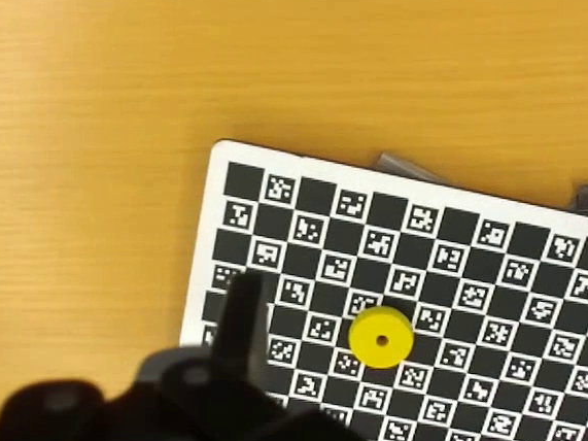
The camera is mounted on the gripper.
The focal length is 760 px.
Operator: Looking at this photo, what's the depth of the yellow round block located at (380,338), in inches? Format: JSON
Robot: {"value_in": 17.1}
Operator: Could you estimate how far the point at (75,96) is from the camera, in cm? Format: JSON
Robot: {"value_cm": 42.1}
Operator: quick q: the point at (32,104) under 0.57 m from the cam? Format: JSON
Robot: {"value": true}
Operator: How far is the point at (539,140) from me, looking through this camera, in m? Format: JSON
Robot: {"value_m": 0.407}
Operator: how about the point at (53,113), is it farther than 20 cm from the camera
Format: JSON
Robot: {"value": true}
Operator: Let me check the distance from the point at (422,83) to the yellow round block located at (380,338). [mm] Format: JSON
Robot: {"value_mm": 146}
